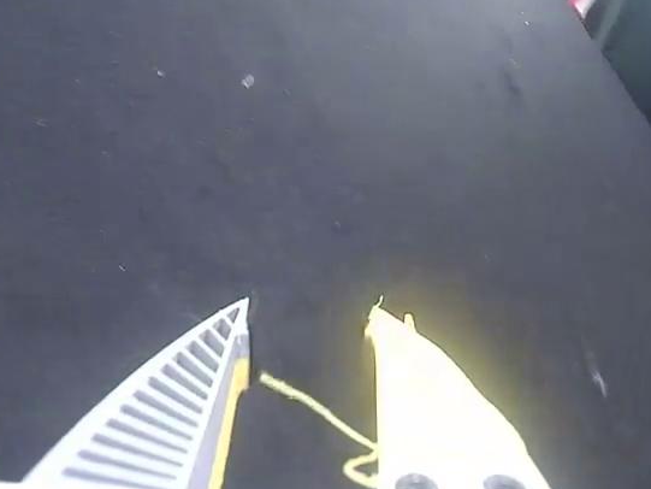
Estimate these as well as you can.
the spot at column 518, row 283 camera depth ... 26.8 cm
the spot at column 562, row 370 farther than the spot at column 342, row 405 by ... 5.3 cm
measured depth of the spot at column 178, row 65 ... 24.5 cm
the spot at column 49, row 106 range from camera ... 20.8 cm
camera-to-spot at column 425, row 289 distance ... 24.2 cm
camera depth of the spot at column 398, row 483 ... 8.0 cm
